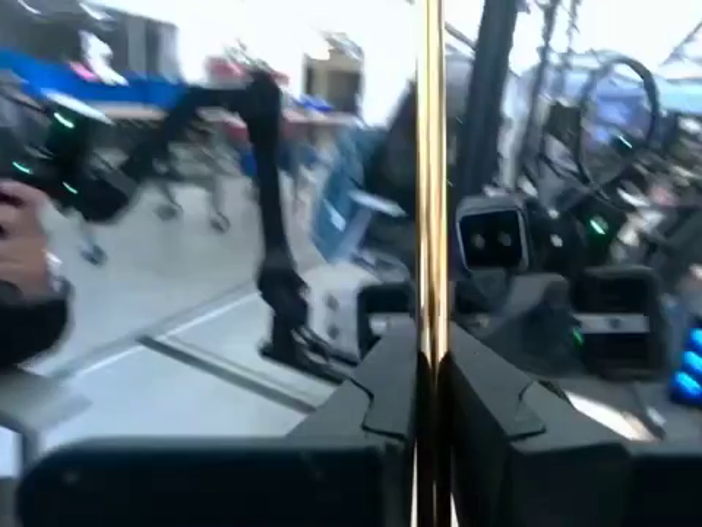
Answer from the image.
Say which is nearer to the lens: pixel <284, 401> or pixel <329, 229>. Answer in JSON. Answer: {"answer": "pixel <284, 401>"}
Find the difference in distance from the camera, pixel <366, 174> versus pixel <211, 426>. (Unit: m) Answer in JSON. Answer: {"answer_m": 0.58}
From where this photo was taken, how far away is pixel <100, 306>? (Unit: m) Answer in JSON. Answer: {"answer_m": 2.57}
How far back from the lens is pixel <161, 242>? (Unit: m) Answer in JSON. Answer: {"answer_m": 3.62}
